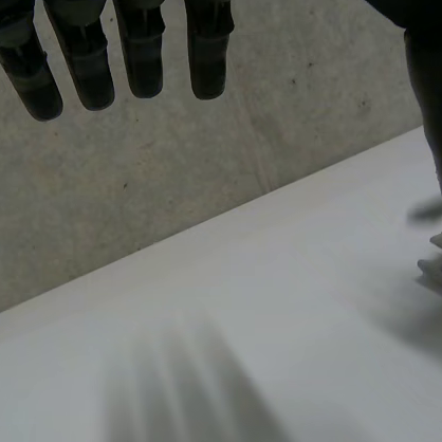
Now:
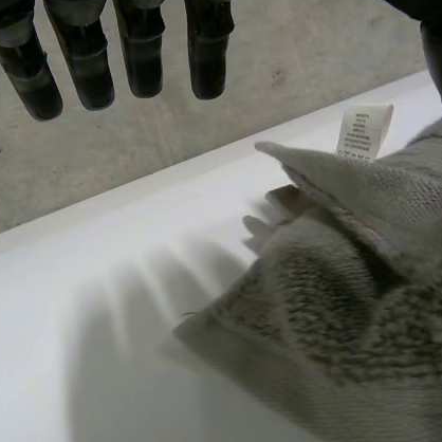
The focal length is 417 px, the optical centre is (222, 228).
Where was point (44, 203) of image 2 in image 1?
[161, 230]
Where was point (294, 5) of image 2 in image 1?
[378, 40]
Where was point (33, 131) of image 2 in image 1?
[151, 167]
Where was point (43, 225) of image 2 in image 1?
[169, 251]
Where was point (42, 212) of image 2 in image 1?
[159, 237]
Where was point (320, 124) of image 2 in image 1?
[410, 151]
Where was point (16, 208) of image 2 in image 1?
[137, 235]
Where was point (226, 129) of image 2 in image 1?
[317, 157]
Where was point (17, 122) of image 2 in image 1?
[140, 159]
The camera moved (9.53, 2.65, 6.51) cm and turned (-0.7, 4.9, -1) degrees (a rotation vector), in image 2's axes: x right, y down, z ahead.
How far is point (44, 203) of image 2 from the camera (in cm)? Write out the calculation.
In image 1: (161, 230)
Lens distortion: small
Without the rotation = (161, 230) rotated by (0.7, -4.9, 1) degrees = (124, 223)
Parallax in x = 124 − 44 = 80 px
Pixels from centre = 124 − 222 = -98 px
Depth = (focal length × move right − pixels from centre × move ahead) ÷ parallax = (417 × 9.53 − (-98) × 6.51) ÷ 80 = (3974.01 − (-637.98)) ÷ 80 = 4611.99 ÷ 80 = 57.6 cm
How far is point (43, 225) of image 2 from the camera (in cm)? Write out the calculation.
In image 1: (169, 251)
Lens distortion: small
Without the rotation = (169, 251) rotated by (0.7, -4.9, 1) degrees = (132, 245)
Parallax in x = 132 − 43 = 89 px
Pixels from centre = 132 − 222 = -90 px
Depth = (focal length × move right − pixels from centre × move ahead) ÷ parallax = (417 × 9.53 − (-90) × 6.51) ÷ 89 = (3974.01 − (-585.9)) ÷ 89 = 4559.91 ÷ 89 = 51.2 cm
